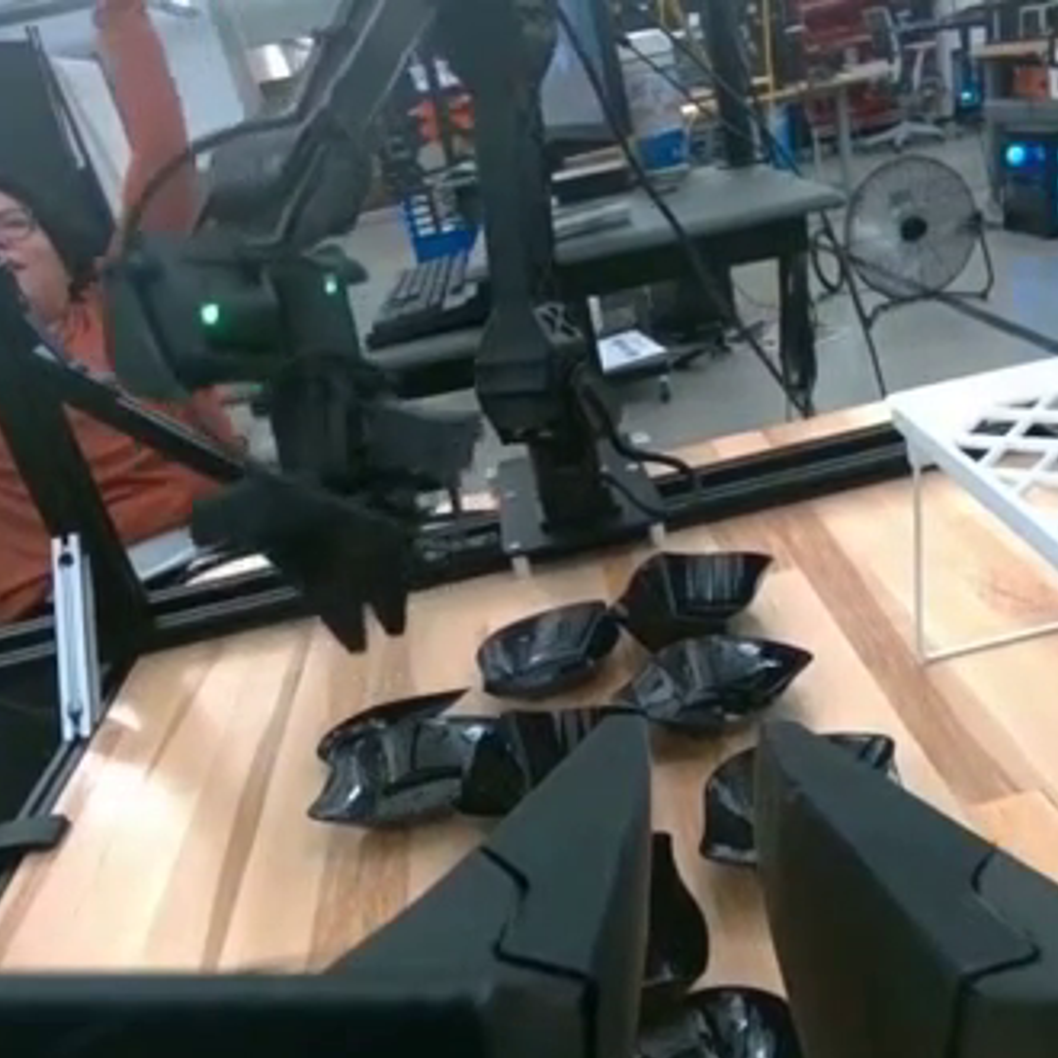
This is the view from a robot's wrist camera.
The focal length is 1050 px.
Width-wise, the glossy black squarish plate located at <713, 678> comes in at 0.09 metres.
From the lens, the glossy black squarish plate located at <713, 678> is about 0.57 metres away.
